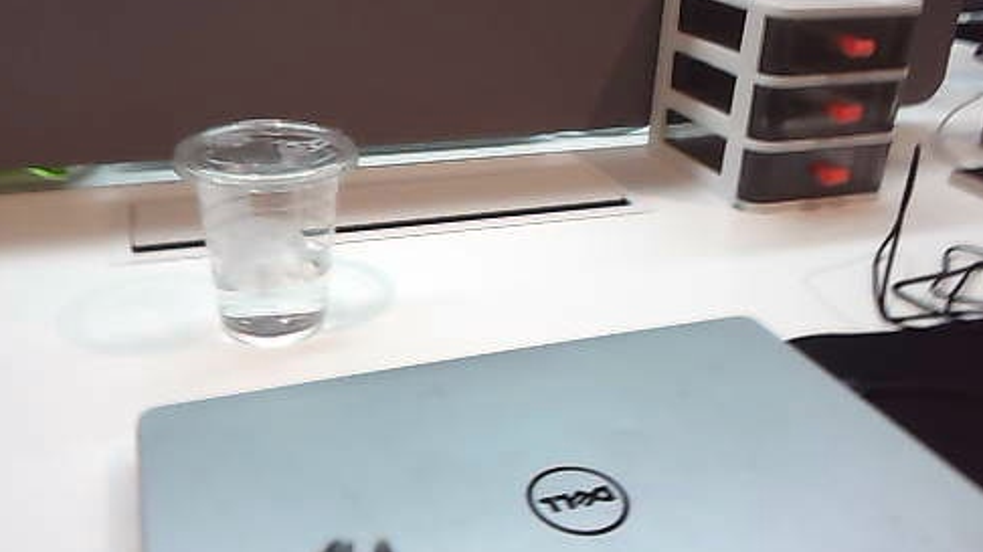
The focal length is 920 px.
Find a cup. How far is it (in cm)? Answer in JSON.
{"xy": [263, 176], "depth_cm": 45.7}
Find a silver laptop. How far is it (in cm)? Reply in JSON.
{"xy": [656, 510], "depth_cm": 35.5}
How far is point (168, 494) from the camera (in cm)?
35.2
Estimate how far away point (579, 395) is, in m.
0.43
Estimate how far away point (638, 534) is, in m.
0.34
